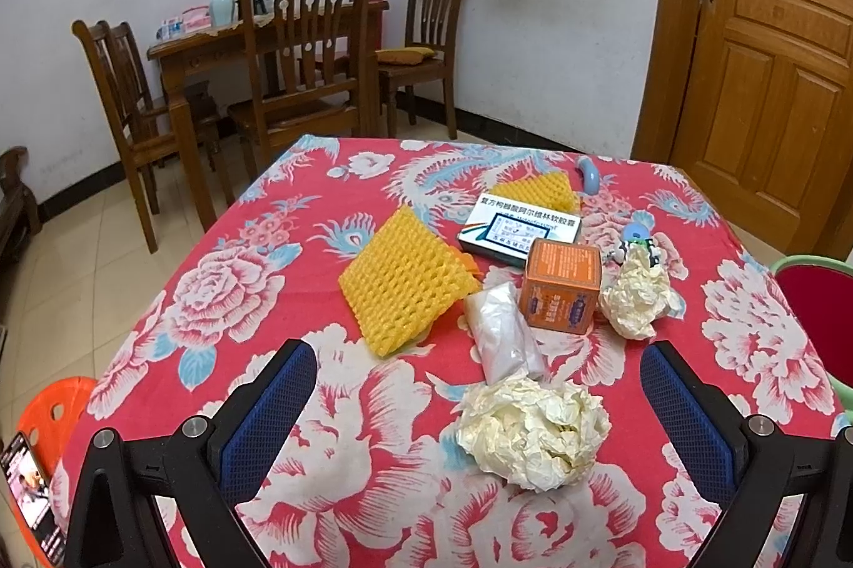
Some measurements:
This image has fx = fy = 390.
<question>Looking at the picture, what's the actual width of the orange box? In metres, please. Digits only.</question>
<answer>0.048</answer>
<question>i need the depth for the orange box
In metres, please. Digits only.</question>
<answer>0.233</answer>
